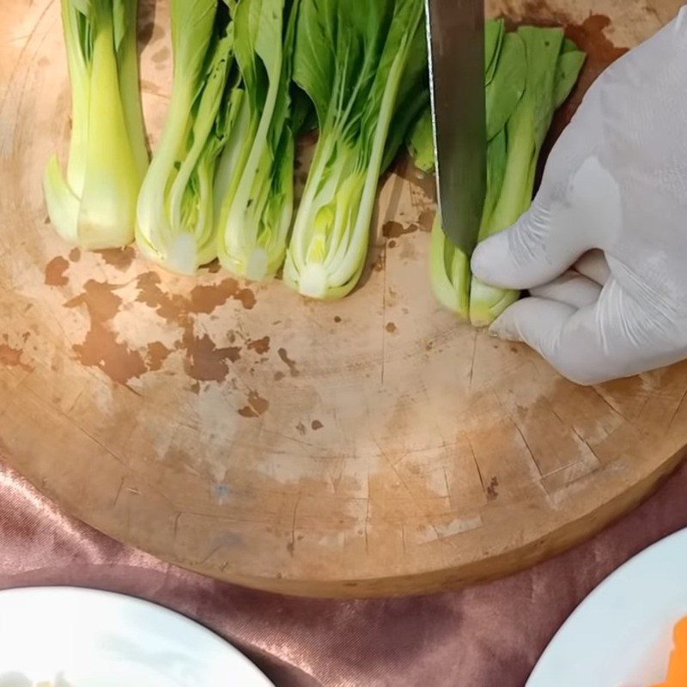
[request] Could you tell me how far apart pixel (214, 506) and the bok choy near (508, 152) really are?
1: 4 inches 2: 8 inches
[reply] 2
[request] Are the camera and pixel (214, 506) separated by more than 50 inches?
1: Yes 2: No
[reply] 2
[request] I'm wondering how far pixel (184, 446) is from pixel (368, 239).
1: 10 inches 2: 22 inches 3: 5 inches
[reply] 3
